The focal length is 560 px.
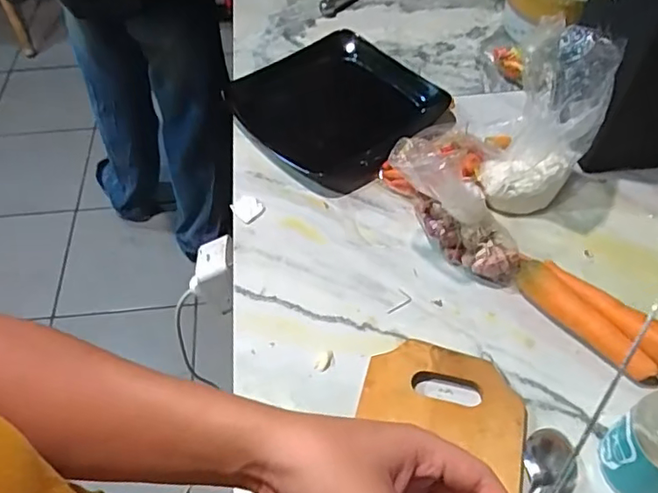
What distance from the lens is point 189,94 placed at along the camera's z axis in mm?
1276

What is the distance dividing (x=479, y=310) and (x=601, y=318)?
105 millimetres

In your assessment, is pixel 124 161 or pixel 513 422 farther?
pixel 124 161

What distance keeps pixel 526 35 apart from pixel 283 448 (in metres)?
0.67

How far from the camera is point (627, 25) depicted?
0.54 m

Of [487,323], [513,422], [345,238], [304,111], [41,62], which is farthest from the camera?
[41,62]

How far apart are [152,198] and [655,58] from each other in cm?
145.8

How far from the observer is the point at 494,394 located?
1.563 ft

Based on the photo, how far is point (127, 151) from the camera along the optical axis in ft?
5.03

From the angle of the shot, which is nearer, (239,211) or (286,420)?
(286,420)

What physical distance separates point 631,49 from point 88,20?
3.020 ft

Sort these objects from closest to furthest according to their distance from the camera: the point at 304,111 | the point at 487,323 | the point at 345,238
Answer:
the point at 487,323 < the point at 345,238 < the point at 304,111

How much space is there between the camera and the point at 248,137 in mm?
680

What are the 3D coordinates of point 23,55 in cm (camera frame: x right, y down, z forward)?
(-125.6, -78.4, 229.2)

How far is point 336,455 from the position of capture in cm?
28.9

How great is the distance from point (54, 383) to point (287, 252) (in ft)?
0.97

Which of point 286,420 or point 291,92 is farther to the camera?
point 291,92

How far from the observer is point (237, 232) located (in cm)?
60.3

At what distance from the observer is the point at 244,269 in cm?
57.0

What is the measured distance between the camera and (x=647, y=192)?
62.9cm

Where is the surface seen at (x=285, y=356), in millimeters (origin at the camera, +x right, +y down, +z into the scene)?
(-40, 101, 513)

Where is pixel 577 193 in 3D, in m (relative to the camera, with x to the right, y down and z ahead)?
(0.275, -0.058, 0.630)

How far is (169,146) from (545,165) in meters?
1.12
